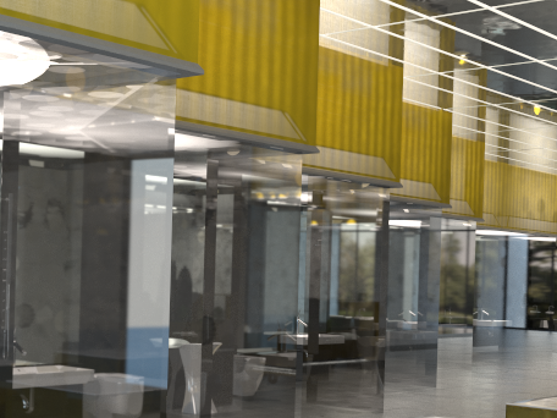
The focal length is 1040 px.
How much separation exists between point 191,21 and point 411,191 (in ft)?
46.3

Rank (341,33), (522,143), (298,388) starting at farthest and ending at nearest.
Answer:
(522,143) > (298,388) > (341,33)

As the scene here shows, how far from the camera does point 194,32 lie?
8.36 m

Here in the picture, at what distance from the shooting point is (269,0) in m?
12.8

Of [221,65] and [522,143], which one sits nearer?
[221,65]

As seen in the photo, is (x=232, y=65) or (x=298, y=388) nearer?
(x=232, y=65)

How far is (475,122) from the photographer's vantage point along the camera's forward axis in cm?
2488

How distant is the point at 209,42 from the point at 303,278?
37.9ft

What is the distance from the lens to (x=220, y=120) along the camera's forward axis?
12.0 m

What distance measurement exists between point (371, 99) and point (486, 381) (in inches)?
385

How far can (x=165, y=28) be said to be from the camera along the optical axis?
8.08 meters

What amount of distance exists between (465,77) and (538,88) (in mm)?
1811

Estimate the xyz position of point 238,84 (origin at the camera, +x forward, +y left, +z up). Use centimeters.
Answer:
(1233, 48, 143)

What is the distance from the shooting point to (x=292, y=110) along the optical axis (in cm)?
1319

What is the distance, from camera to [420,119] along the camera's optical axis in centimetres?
2234

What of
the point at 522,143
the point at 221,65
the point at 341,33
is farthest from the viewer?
the point at 522,143

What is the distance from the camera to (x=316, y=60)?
13.6 m

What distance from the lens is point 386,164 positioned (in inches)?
713

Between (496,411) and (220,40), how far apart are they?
398 inches

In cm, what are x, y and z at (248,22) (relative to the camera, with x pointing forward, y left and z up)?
(1250, 38, 218)

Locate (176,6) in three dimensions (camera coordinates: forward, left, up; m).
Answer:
(8.19, 0.80, 1.57)

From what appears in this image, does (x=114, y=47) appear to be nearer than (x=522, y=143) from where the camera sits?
Yes

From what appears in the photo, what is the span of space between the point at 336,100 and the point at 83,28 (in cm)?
979
